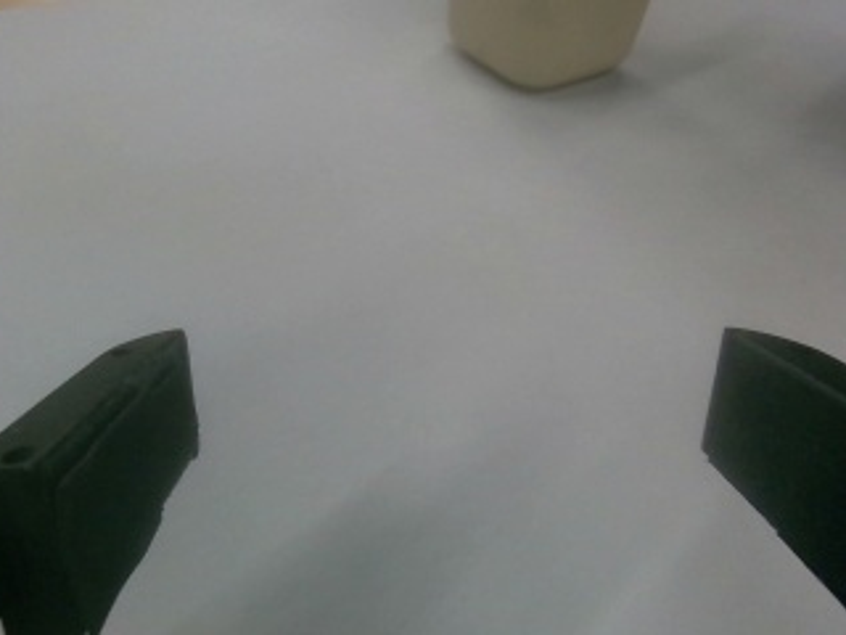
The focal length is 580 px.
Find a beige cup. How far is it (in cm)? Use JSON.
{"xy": [548, 43], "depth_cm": 26.4}
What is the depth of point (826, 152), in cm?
26.4
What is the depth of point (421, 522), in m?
0.14
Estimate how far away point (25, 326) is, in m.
0.18
